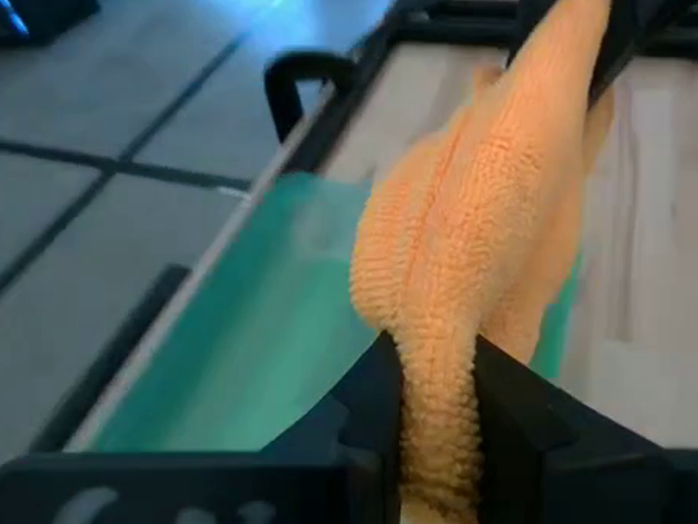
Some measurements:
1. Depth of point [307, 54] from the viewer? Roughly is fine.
Around 0.5 metres.
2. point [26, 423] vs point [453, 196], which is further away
The farther one is point [26, 423].
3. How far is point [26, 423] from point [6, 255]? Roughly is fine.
Close to 0.6 metres.
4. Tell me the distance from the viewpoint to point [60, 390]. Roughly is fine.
Roughly 1.3 metres from the viewpoint.
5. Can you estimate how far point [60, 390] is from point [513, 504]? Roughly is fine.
They're about 1.4 metres apart.
